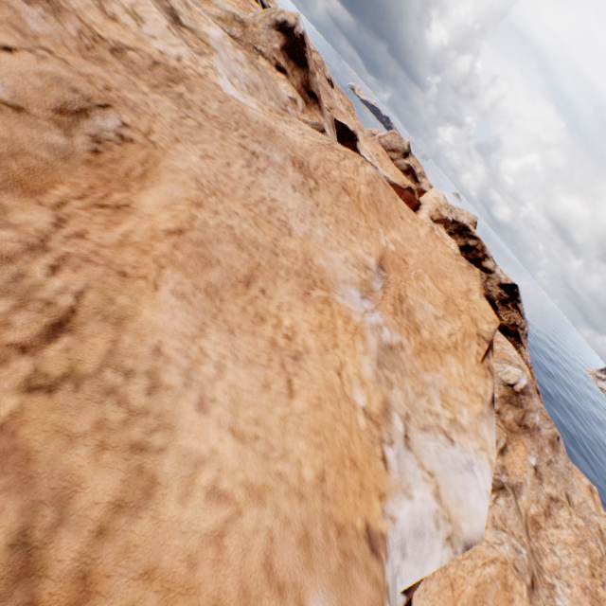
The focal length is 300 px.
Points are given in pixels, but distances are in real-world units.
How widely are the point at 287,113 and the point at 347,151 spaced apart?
163 inches

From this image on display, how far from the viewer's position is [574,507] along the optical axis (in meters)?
19.8

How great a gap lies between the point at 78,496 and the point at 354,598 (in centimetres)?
223

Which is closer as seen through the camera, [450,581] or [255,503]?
[255,503]

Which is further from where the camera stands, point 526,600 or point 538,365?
point 538,365

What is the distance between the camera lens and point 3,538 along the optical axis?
1.76 metres

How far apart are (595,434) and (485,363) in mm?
97249

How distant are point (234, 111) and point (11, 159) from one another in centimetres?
476

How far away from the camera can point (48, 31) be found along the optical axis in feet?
15.0

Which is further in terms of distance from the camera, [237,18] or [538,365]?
[538,365]

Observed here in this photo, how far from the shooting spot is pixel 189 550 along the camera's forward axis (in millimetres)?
1932

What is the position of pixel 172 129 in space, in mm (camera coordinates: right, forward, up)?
(-2335, 5434, 3116)

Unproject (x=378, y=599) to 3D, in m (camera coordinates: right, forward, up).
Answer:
(0.65, 2.62, -2.57)

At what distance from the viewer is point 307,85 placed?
18.4 metres

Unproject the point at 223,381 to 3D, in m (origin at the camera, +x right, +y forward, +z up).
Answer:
(-0.81, 3.10, -0.80)

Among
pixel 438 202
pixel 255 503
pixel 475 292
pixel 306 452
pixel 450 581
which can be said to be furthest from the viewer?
pixel 438 202

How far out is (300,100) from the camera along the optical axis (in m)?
17.0

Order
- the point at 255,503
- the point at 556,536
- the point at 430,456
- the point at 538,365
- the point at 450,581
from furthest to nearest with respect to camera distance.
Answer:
the point at 538,365 > the point at 556,536 > the point at 450,581 > the point at 430,456 > the point at 255,503

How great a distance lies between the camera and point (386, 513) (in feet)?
12.0

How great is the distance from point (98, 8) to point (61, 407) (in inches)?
287

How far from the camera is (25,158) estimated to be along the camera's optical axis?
3.69m

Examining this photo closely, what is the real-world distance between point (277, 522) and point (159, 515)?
0.87 metres

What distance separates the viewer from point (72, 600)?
1.70 m
